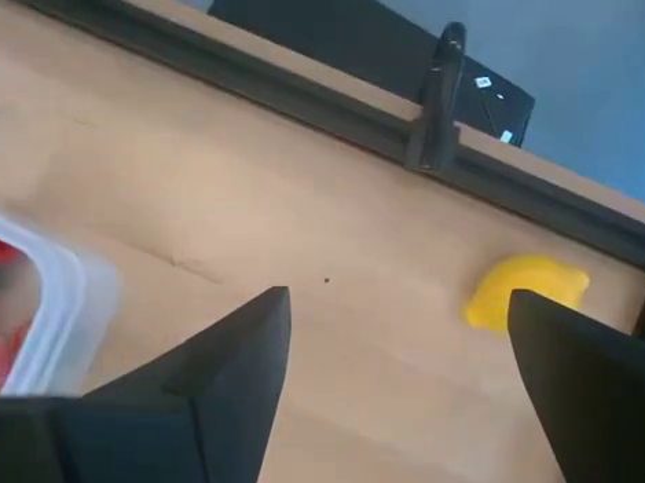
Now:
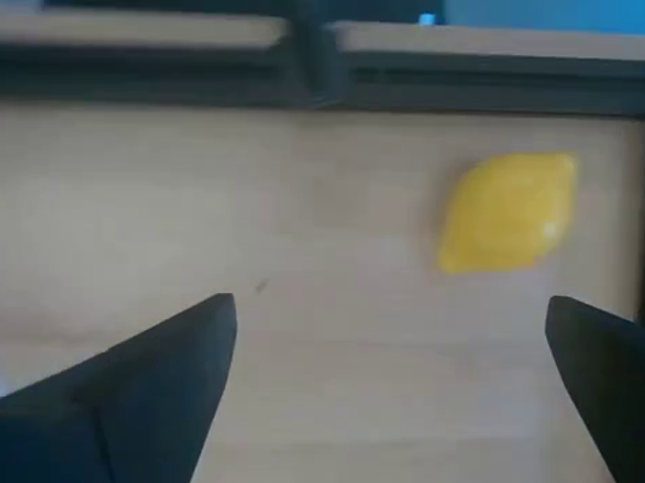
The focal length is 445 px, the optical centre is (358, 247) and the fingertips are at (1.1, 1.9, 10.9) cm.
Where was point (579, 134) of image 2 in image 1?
[599, 264]
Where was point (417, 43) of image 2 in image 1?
[503, 155]
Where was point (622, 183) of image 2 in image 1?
[619, 311]
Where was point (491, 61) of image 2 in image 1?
[548, 187]
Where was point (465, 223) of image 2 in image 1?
[493, 293]
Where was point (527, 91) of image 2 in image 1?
[569, 218]
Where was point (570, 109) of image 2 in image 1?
[597, 243]
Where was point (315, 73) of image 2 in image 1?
[430, 149]
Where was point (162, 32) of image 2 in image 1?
[337, 82]
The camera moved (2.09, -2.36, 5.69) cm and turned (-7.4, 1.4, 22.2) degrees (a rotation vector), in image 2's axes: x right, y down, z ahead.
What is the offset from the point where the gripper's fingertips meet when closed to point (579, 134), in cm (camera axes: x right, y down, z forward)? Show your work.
Same point in image 1: (599, 264)
Lens distortion: small, but the point shifts too little to triangulate reliably
Depth ≈ 20.2 cm
Right of the camera ≈ 10.2 cm
Down from the camera ≈ -5.2 cm
From the fingertips = (right, down, depth) - fingertips = (10.2, -5.2, 20.2) - (1.1, 1.9, 10.9) = (9.1, -7.1, 9.3) cm
If I closed now, would that point be between the fingertips? no
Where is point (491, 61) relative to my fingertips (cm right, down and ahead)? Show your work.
Same point in image 1: (548, 187)
Lens distortion: small
With the camera's turn undone = (548, 187) rotated by (7.4, -1.4, -22.2) degrees = (493, 61)
Shift in x = 493 - 491 = 2 px, too small to triangulate
Depth ≈ 17.8 cm
Right of the camera = (x - centre x) · depth / focal length = (491 - 358) · 17.8 / 445 = 5.3 cm
Down from the camera = (y - centre y) · depth / focal length = (61 - 247) · 17.8 / 445 = -7.4 cm
From the fingertips = (right, down, depth) - fingertips = (5.3, -7.4, 17.8) - (1.1, 1.9, 10.9) = (4.2, -9.3, 6.9) cm
If I closed now, would that point be between the fingertips? no
